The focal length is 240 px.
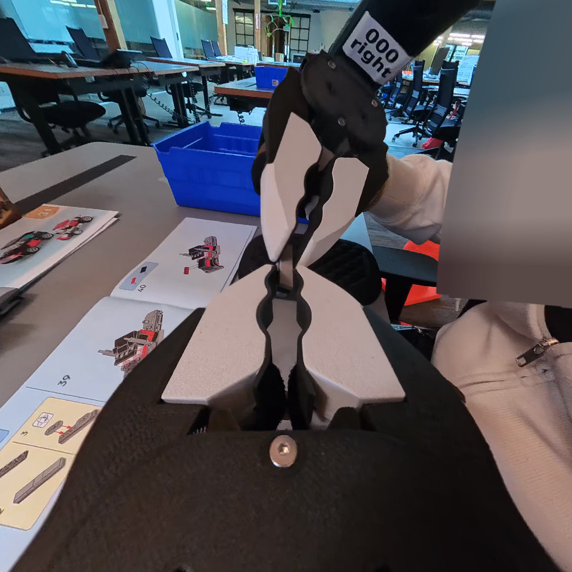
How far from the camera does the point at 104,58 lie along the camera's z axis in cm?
193.8

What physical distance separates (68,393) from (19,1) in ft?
19.993

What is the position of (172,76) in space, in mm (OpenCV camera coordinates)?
(-1356, -2498, 2864)

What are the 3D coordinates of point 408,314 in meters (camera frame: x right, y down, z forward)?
(0.648, 0.152, 1.266)

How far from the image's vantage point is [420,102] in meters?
3.633

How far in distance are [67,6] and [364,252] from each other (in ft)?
20.660

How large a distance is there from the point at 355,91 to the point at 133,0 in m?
7.295

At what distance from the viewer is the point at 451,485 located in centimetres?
4.4

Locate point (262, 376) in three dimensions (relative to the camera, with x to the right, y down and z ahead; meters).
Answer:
(-0.007, 0.026, 0.069)

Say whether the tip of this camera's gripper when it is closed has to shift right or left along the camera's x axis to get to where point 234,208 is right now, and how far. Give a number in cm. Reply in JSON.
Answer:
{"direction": "left", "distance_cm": 9.0}

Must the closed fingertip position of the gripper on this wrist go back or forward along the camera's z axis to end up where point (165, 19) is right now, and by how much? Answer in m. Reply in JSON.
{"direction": "forward", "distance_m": 4.832}

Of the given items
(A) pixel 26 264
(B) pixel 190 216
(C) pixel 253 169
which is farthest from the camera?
(B) pixel 190 216

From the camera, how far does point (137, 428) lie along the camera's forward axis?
0.187ft

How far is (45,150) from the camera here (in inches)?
104.66

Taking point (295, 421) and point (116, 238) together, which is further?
point (116, 238)

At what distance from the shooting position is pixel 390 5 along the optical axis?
12.7 centimetres

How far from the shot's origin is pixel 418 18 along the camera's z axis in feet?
0.415

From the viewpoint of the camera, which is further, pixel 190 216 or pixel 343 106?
pixel 190 216

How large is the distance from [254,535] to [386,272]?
1.531ft

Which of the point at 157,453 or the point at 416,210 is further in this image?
the point at 416,210

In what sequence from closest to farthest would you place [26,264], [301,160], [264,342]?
[264,342] → [301,160] → [26,264]

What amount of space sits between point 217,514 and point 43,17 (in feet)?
20.683

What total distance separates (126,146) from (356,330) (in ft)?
2.883

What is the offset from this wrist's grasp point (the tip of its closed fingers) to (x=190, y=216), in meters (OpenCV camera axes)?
(-0.166, -0.112, 0.276)

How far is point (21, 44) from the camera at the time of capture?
1964 mm

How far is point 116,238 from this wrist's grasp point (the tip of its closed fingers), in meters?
0.336

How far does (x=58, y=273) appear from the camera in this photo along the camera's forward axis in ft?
0.972
